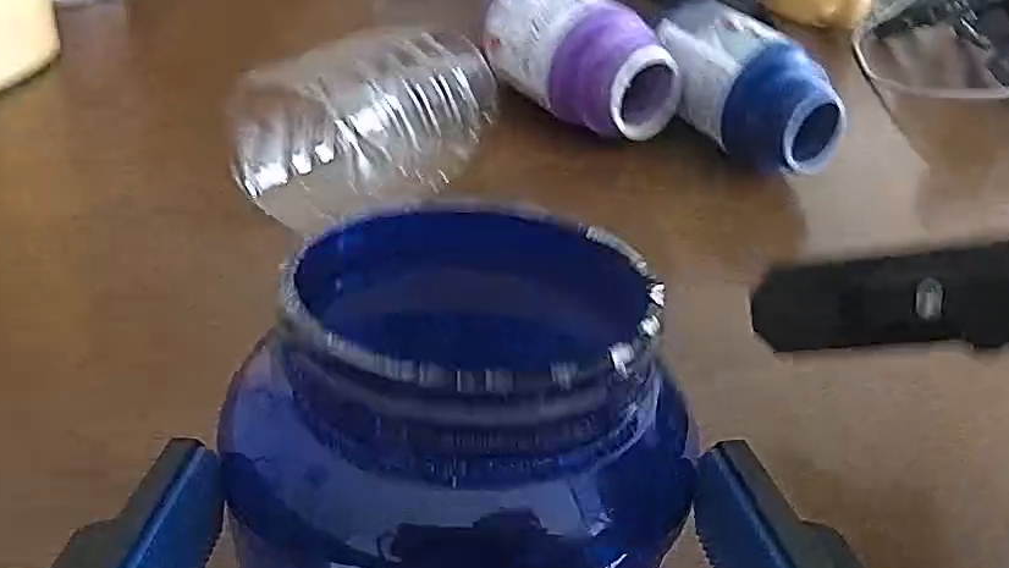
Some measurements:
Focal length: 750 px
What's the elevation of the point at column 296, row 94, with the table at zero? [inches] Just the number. 2
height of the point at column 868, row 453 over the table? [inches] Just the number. 0
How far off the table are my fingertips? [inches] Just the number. 2
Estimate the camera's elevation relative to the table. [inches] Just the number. 6
